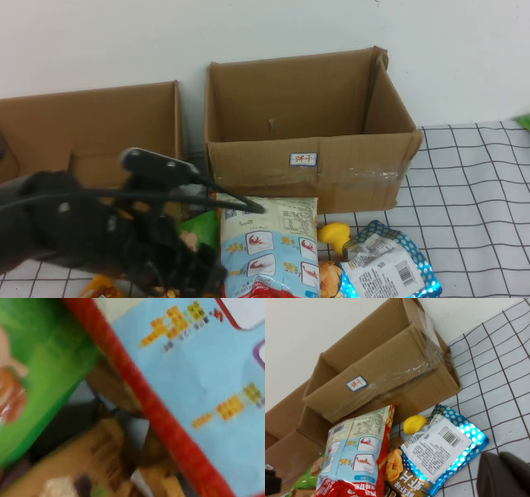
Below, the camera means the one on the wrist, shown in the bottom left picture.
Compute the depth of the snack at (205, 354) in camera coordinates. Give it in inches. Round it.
8 in.
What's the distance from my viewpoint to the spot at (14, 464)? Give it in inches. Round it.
9 in.
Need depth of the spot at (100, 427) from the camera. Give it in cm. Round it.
27 cm.
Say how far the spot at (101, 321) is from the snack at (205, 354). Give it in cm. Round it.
5 cm.
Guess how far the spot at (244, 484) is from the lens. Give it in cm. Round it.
19 cm.
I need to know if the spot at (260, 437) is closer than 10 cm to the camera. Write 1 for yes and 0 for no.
0
